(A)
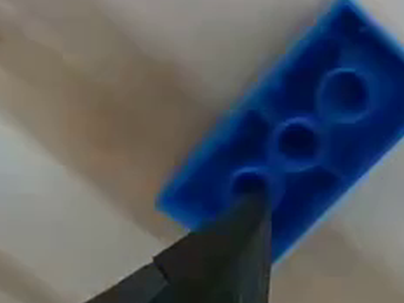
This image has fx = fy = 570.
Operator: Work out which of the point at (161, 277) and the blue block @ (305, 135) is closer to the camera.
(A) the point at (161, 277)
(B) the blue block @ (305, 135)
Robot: A
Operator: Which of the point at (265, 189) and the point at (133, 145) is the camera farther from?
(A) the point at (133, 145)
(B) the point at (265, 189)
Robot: A
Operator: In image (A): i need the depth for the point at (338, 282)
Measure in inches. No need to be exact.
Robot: 7 inches
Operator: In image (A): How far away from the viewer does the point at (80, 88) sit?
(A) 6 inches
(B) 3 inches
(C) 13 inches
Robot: A
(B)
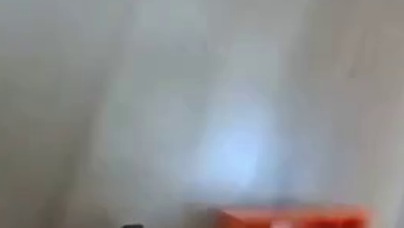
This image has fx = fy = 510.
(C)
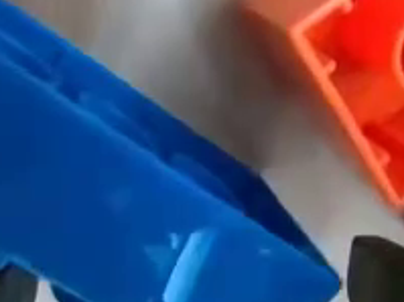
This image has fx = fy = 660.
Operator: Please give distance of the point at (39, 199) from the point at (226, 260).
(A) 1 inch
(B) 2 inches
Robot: A
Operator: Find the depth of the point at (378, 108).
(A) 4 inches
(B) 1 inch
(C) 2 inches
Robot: A
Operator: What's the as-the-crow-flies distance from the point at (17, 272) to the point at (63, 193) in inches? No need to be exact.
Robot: 1 inch
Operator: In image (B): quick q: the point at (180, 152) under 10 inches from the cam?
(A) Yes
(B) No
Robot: A
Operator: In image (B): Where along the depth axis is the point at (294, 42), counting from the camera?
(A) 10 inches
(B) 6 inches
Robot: B
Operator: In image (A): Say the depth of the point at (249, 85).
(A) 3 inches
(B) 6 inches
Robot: B
